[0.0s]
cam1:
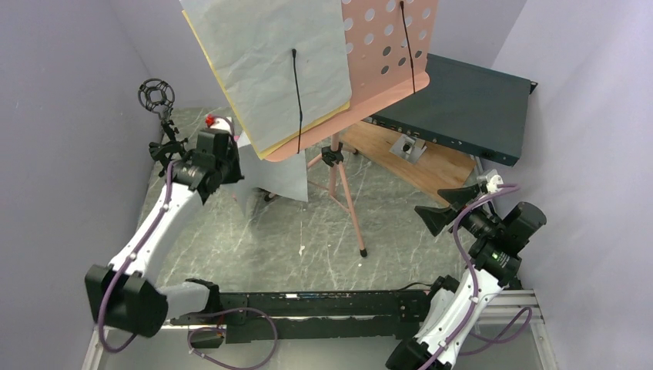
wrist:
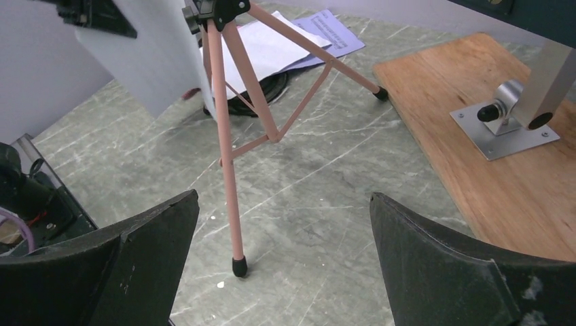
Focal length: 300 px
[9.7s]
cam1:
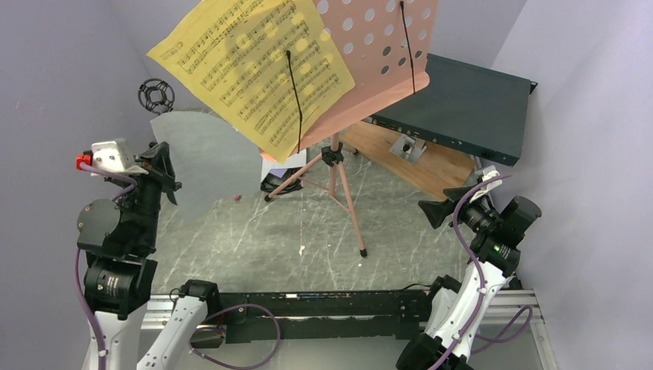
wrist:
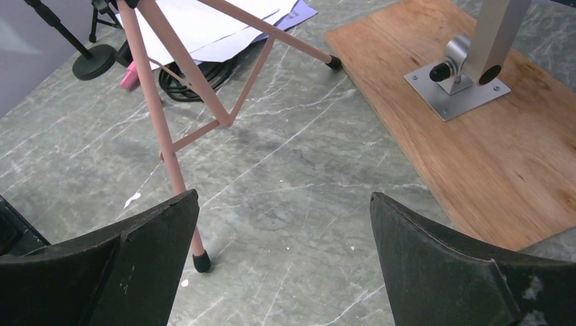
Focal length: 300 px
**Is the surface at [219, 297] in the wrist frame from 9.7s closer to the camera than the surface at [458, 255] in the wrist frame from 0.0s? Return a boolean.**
False

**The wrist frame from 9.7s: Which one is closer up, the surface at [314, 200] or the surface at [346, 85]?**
The surface at [314, 200].

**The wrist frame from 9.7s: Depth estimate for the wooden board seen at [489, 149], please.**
35.7 cm.

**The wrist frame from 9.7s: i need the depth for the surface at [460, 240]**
8.5 cm.

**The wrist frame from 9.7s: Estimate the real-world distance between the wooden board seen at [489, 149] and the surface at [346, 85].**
22.5 cm.

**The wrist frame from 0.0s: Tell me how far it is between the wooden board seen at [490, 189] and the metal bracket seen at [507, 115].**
10.0 cm.

